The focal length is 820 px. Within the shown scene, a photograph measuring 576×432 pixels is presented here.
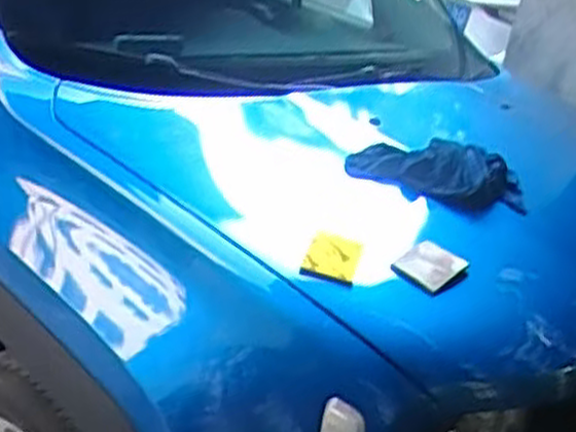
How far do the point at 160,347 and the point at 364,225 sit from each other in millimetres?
627

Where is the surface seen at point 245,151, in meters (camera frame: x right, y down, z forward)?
(-0.086, -0.129, 1.639)

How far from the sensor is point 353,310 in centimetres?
111.9

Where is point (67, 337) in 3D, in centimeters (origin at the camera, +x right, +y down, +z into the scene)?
(-34.5, 19.1, 127.4)

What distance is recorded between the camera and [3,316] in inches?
56.21

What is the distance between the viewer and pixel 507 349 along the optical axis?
1.09 m

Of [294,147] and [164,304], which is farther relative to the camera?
[164,304]

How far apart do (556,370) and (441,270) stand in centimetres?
20.7

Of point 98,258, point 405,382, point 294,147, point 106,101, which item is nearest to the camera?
point 405,382

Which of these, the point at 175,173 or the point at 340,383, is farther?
the point at 175,173

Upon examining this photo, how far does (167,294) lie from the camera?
6.648ft

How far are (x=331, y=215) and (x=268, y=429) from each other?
30.75 inches

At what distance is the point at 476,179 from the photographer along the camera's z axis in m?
1.39

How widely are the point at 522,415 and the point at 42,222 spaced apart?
1246 mm

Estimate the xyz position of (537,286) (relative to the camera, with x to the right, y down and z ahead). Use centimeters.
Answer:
(36.5, 10.3, 119.3)

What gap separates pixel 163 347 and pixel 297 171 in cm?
50.9

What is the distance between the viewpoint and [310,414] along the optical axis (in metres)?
1.09

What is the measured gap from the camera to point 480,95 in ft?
7.57

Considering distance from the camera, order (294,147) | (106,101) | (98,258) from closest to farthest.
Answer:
1. (106,101)
2. (294,147)
3. (98,258)

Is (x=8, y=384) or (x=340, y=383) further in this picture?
(x=8, y=384)

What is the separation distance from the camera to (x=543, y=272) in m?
1.22

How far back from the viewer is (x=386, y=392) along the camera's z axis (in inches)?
43.04

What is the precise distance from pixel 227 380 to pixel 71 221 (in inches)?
34.47
